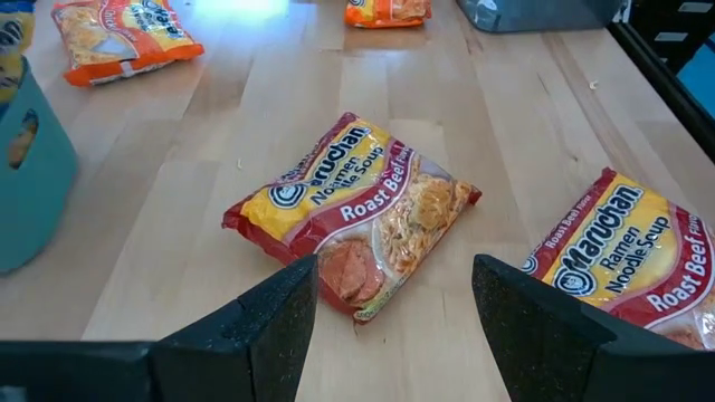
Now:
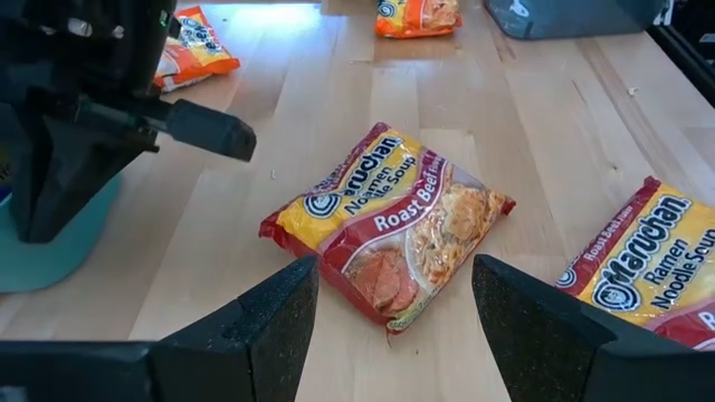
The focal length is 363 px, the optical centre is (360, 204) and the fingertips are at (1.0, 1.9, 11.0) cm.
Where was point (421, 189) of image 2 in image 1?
[388, 179]
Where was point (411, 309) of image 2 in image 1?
[378, 299]
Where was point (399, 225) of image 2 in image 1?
[366, 214]
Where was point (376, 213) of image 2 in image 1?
[342, 204]
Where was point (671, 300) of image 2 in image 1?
[624, 285]
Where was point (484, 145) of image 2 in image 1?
[452, 136]
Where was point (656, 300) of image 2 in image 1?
[610, 285]
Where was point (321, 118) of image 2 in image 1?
[288, 108]
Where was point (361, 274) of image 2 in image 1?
[327, 264]
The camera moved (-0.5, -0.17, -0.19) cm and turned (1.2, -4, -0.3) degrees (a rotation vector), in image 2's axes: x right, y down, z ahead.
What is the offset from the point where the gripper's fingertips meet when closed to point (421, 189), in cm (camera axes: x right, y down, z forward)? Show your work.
In image 1: (388, 179)
Lens distortion: small
With the camera's turn undone = (388, 179) rotated by (-1.2, 4, 0.3) degrees = (414, 187)
Shift in x = 414 - 421 = -7 px, too small to triangulate
Estimated depth ≈ 24.0 cm
Right of the camera = (x - centre x) × depth / focal length = (421 - 360) × 24.0 / 363 = 4.0 cm
Down from the camera = (y - centre y) × depth / focal length = (189 - 204) × 24.0 / 363 = -1.0 cm
From the fingertips = (right, down, depth) - fingertips = (4.0, -1.0, 24.0) - (1.0, 1.9, 11.0) = (3.0, -2.9, 13.0) cm
Is that point where the fingertips would close? no
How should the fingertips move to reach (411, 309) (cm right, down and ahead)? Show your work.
In image 1: (378, 299)
Lens distortion: small
With the camera's turn undone = (378, 299) rotated by (-1.2, 4, 0.3) degrees = (403, 308)
Shift in x = 403 - 411 = -8 px, too small to triangulate
Estimated depth ≈ 20.9 cm
Right of the camera = (x - centre x) × depth / focal length = (411 - 360) × 20.9 / 363 = 2.9 cm
Down from the camera = (y - centre y) × depth / focal length = (309 - 204) × 20.9 / 363 = 6.0 cm
From the fingertips = (right, down, depth) - fingertips = (2.9, 6.0, 20.9) - (1.0, 1.9, 11.0) = (1.9, 4.1, 9.9) cm
Is that point where the fingertips would close? no
